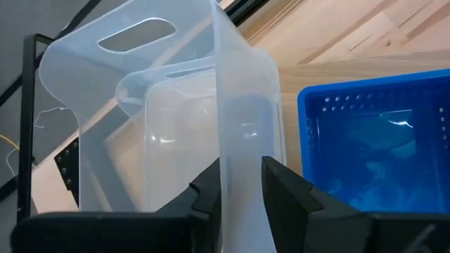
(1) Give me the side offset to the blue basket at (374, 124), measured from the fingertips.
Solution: About 12.2 centimetres to the right.
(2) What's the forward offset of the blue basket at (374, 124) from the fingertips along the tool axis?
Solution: About 9.5 centimetres, forward only.
